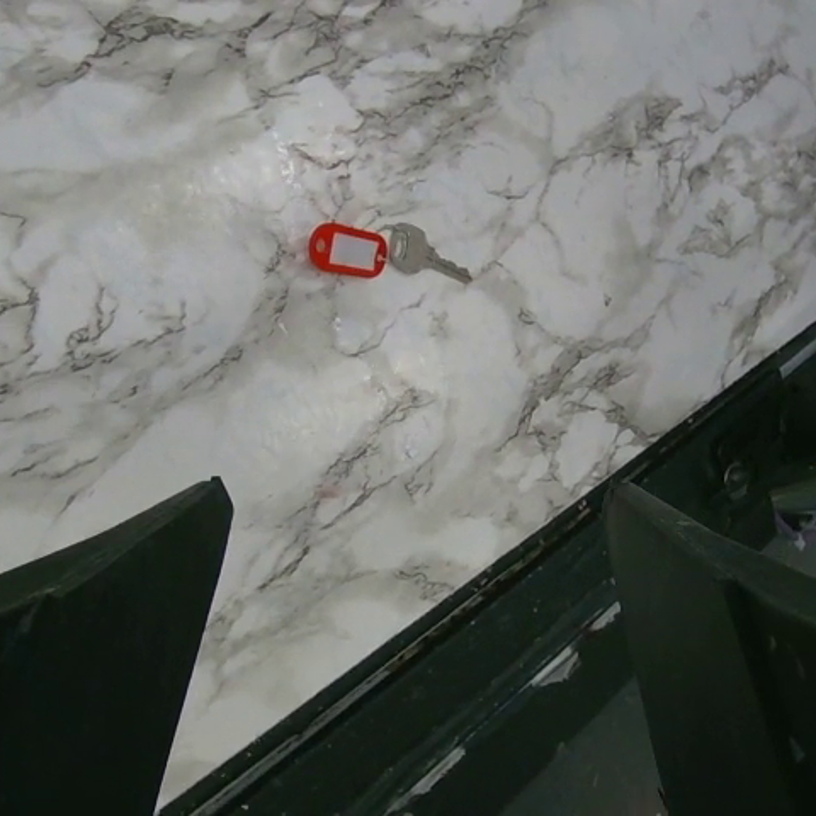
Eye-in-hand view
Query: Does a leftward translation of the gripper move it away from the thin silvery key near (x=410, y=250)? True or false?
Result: false
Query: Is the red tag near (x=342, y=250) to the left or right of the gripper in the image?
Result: left
